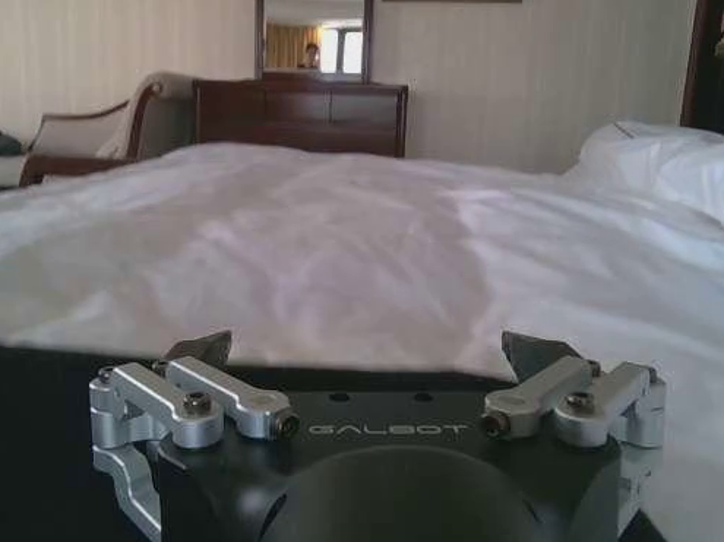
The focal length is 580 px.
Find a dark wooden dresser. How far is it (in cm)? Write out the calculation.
Pixel: (312, 116)
Opposite edges: (196, 107), (403, 121)
Size in pixels = √((403 − 196)² + (121 − 107)²) = 207 px
True size ≈ 113.0 cm
Distance from the camera = focal length × true size / size in pixels = 580 × 113.0 / 207 = 316.6 cm
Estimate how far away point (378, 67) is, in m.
3.439
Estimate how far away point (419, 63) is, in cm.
340.6
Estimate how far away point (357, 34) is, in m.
3.375
